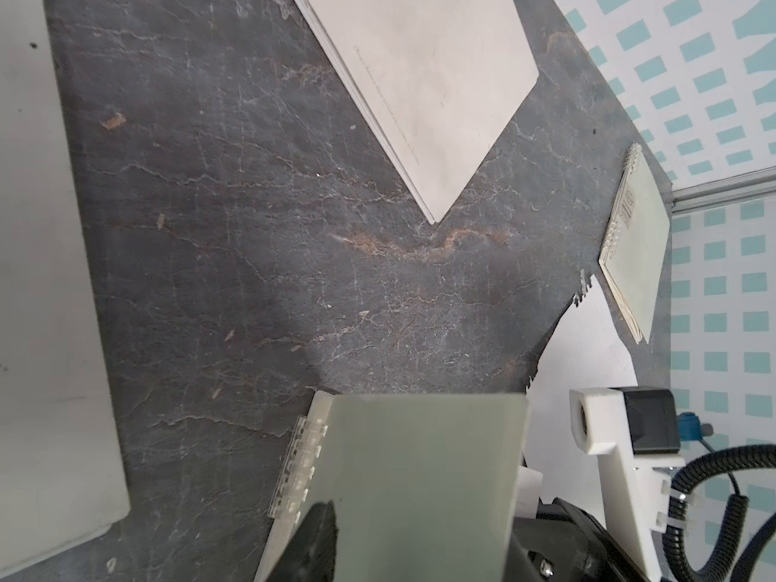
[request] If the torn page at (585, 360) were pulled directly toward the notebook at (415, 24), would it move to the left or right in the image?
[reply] left
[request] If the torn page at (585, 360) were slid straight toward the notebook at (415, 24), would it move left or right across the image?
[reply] left
